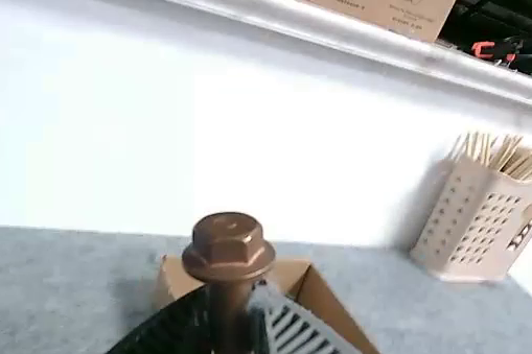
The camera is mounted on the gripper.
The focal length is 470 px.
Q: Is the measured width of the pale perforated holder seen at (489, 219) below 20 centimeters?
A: Yes.
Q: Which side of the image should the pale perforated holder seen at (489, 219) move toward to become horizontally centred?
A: Left.
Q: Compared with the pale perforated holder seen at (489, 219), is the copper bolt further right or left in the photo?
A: Left.
